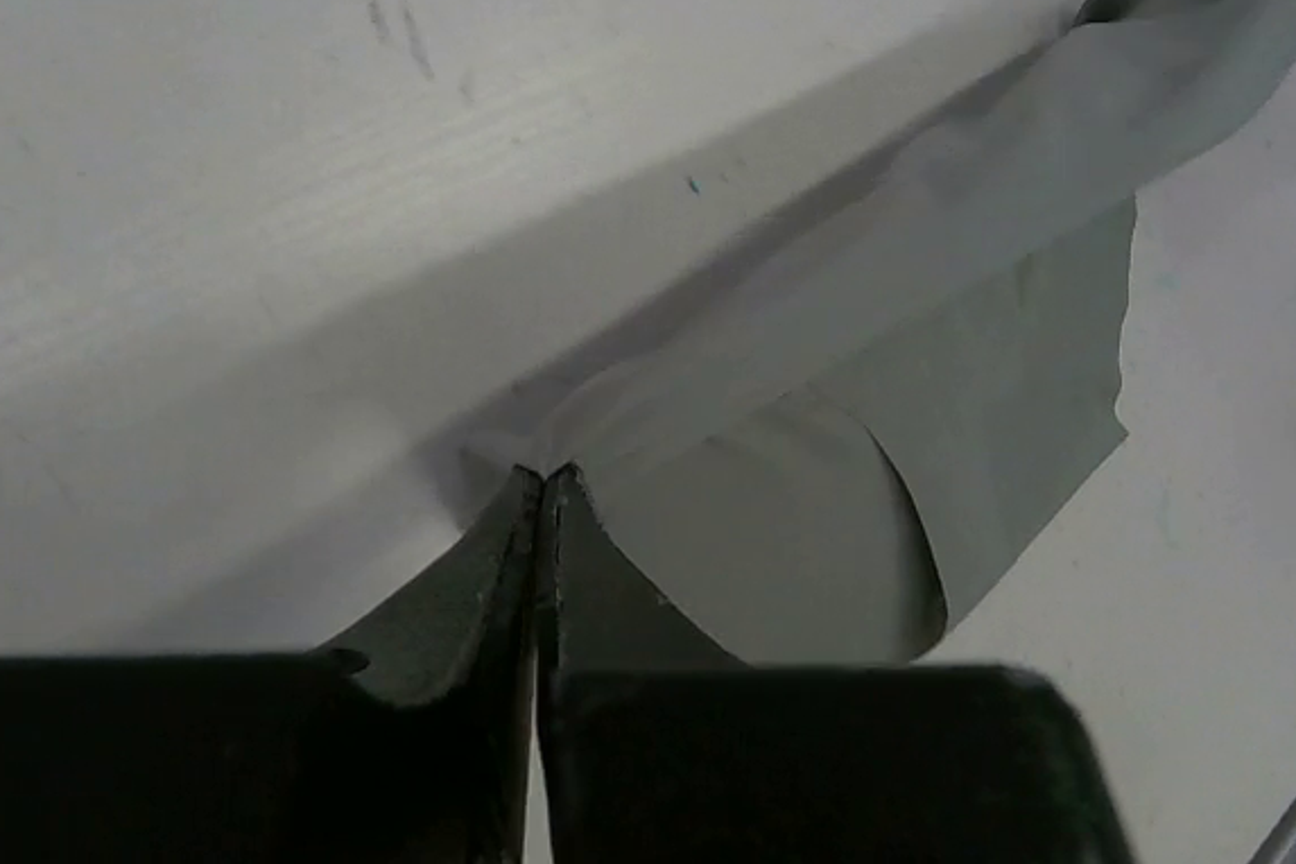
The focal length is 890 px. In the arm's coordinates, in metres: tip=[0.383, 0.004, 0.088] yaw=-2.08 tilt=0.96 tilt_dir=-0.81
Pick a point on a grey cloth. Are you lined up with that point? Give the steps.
Grey cloth: pixel (833, 462)
Spot straight below the gripper: (439, 445)
Offset right in the image ≈ 0.125 m
Offset up in the image ≈ -0.009 m
Image right, in the arm's axes = (cos(yaw), sin(yaw)) = (cos(-2.08), sin(-2.08)) = (-0.487, -0.873)
Image up, in the arm's axes = (-sin(yaw), cos(yaw)) = (0.873, -0.487)
Move = offset right × image right + offset up × image up = 0.125 × (-0.487, -0.873) + (-0.009) × (0.873, -0.487) = (-0.069, -0.105) m
New position = tip + move = (0.383, 0.004) + (-0.069, -0.105) = (0.314, -0.101) m
Distance to move = √((-0.069)² + (-0.105)²) = 0.126 m
Lined up (within 0.02 m)? 0.126 ≥ 0.02, so no
